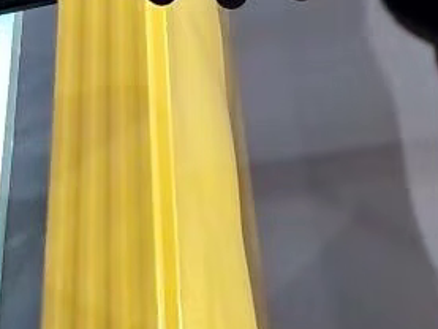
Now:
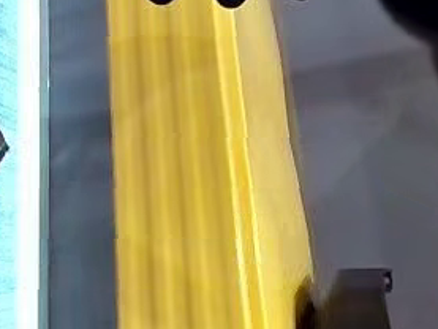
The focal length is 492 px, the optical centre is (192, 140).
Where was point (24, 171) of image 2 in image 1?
out of view
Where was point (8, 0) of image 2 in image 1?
out of view
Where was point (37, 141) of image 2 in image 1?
out of view
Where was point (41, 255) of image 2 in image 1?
out of view
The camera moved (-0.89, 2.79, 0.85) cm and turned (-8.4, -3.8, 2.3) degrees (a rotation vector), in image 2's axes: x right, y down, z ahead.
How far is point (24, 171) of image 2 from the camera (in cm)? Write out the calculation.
In image 1: out of view, so can't triangulate
Estimated depth ~ 106.4 cm
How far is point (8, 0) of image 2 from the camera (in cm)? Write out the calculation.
In image 1: out of view, so can't triangulate
Estimated depth ~ 110.6 cm
